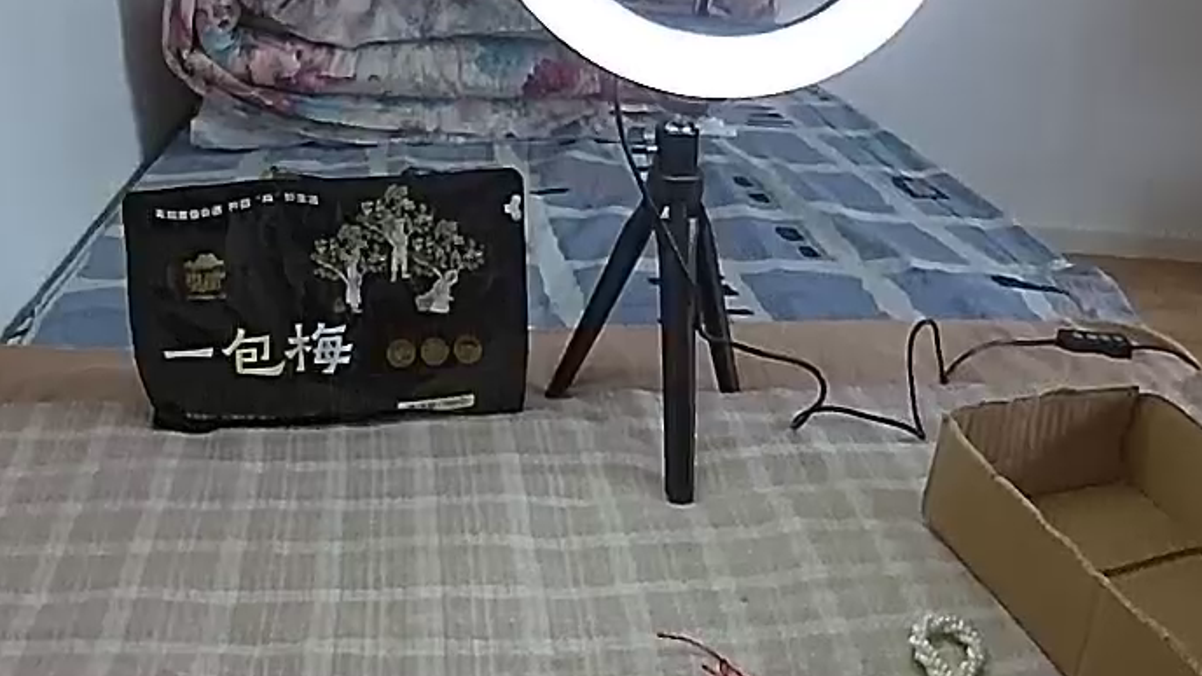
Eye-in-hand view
### How wide should I open the fingers to get around the black snack bag? Give it in centimetres. Tell me briefly.
Roughly 14.5 centimetres.

### From the black snack bag seen at 283,297, how far is the tripod seen at 673,194? Give it in centimetres. Tell me briefly.
23.2 centimetres

### Estimate the distance from the camera to the tripod. Give it in centimetres. Tell me briefly.
Depth: 57.7 centimetres.

### What is the longest measurement of the black snack bag? Give it in centimetres. Tell me briefly.
About 23.4 centimetres.

